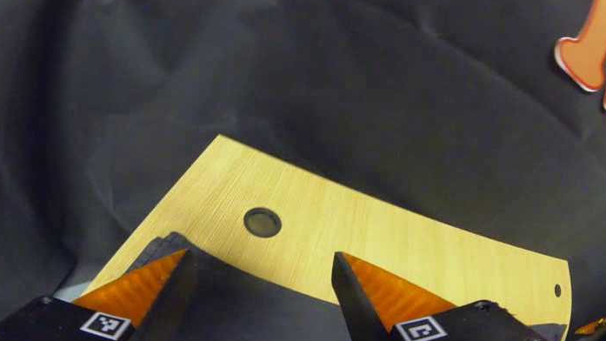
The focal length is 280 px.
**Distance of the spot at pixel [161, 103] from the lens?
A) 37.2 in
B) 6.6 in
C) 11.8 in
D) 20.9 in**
D) 20.9 in

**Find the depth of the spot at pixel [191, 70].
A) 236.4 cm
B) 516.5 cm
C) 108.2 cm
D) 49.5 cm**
D) 49.5 cm

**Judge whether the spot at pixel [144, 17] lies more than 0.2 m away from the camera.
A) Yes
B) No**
A) Yes

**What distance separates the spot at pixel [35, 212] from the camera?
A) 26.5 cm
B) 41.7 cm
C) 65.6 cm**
B) 41.7 cm

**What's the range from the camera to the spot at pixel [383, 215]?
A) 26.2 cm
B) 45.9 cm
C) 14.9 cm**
B) 45.9 cm

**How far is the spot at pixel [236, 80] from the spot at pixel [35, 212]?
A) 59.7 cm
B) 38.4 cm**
A) 59.7 cm

